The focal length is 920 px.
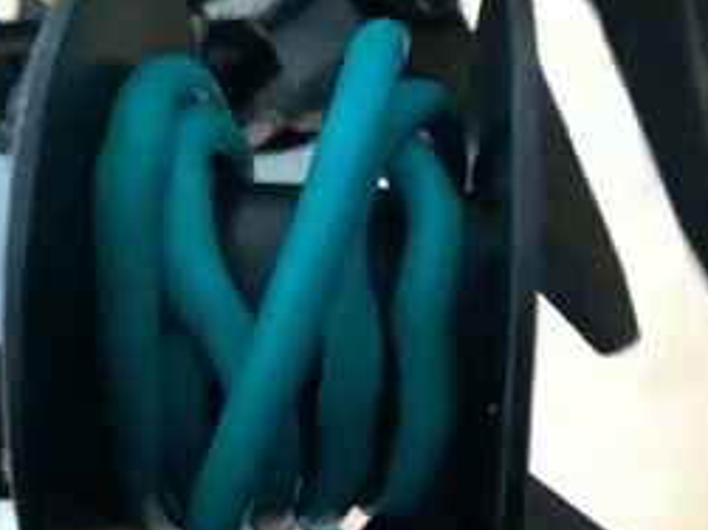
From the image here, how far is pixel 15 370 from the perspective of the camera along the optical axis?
78 millimetres

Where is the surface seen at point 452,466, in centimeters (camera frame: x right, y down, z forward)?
(1.0, 2.1, 9.2)

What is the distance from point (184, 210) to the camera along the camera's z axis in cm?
9.2

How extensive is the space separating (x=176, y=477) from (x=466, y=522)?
3.1 cm

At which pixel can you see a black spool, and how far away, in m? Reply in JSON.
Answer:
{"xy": [503, 348], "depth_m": 0.077}

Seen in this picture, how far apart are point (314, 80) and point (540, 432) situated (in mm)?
203

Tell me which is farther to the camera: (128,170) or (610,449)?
(610,449)

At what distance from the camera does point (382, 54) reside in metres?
0.096

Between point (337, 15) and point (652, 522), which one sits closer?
point (337, 15)

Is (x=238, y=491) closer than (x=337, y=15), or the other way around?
(x=238, y=491)

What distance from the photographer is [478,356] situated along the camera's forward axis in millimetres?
87

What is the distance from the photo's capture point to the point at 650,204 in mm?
353

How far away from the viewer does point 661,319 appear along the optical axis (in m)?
0.325

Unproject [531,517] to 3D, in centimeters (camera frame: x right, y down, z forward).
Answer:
(1.6, 2.3, 8.1)

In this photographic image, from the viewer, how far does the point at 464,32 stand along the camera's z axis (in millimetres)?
181

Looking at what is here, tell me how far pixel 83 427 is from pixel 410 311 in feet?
0.111

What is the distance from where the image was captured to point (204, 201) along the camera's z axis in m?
0.094
